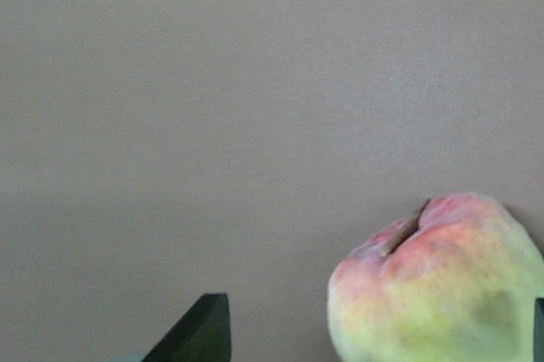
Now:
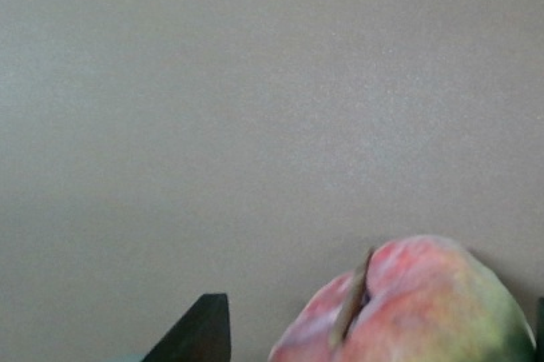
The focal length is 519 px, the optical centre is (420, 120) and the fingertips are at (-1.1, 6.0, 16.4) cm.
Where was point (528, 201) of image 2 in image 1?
[537, 169]
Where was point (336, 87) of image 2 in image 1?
[364, 80]
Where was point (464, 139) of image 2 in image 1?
[479, 119]
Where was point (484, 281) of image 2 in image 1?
[512, 228]
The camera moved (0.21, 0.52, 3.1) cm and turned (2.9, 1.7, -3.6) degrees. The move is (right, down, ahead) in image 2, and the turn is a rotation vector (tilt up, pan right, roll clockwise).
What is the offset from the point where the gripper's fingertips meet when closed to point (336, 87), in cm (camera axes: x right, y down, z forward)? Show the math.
In image 1: (364, 80)
Lens distortion: small
Without the rotation = (364, 80) rotated by (-2.9, -1.7, 3.6) degrees = (350, 102)
Disparity in y = 102 - 87 = 15 px
Pixels from centre = 102 - 120 = -18 px
Depth = (focal length * move down - pixels from centre * move ahead) / disparity = (519 * 0.52 - (-18) * 3.1) / 15 = (269.88 - (-55.8)) / 15 = 325.68 / 15 = 21.7 cm
Right of the camera = (x - centre x) * depth / focal length = (336 - 420) * 21.7 / 519 = -3.5 cm
Down from the camera = (y - centre y) * depth / focal length = (87 - 120) * 21.7 / 519 = -1.4 cm
From the fingertips = (right, down, depth) - fingertips = (-3.5, -1.4, 21.7) - (-1.1, 6.0, 16.4) = (-2.4, -7.4, 5.3) cm
Between the fingers? no
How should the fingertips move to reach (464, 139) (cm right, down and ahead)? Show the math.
In image 1: (479, 119)
Lens distortion: small
Without the rotation = (479, 119) rotated by (-2.9, -1.7, 3.6) degrees = (463, 148)
Disparity in y = 148 - 139 = 9 px, too small to triangulate
Depth: about 19.7 cm
Right of the camera = (x - centre x) * depth / focal length = (464 - 420) * 19.7 / 519 = 1.7 cm
Down from the camera = (y - centre y) * depth / focal length = (139 - 120) * 19.7 / 519 = 0.7 cm
From the fingertips = (right, down, depth) - fingertips = (1.7, 0.7, 19.7) - (-1.1, 6.0, 16.4) = (2.8, -5.3, 3.3) cm
Between the fingers? no
